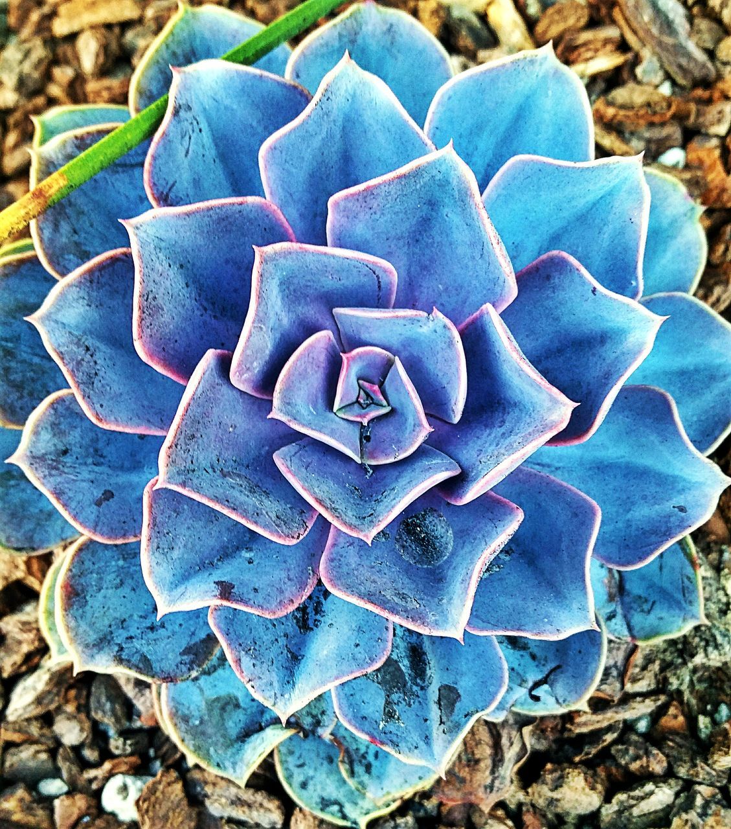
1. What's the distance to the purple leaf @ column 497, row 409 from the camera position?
26.2 cm.
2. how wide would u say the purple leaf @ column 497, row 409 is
3.7 cm.
